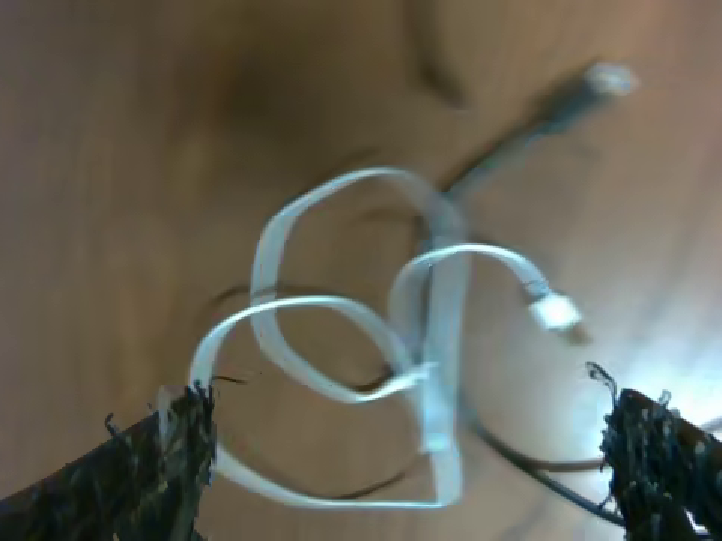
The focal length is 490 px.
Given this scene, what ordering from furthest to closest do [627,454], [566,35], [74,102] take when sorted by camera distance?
[74,102], [566,35], [627,454]

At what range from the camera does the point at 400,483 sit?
0.25 metres

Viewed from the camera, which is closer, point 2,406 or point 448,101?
point 448,101

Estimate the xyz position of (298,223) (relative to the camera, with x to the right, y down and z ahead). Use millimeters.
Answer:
(-30, -24, 245)

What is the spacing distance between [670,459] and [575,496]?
0.19 m

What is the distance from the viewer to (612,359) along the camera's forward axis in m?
0.22

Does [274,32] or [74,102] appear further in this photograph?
[74,102]

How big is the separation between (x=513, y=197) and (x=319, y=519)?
195 millimetres

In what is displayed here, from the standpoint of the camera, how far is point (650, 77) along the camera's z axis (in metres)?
0.21

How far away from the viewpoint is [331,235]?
24.3 cm

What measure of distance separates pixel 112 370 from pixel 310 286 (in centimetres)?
12.2

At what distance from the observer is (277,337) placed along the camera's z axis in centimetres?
25.4

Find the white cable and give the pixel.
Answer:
[441,429]

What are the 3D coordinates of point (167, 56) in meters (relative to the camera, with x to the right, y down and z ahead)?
(-0.095, -0.107, 0.249)

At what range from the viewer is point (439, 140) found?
22.7cm

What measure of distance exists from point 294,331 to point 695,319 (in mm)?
193

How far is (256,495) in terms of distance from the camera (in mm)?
267

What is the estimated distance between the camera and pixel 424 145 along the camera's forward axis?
0.23m
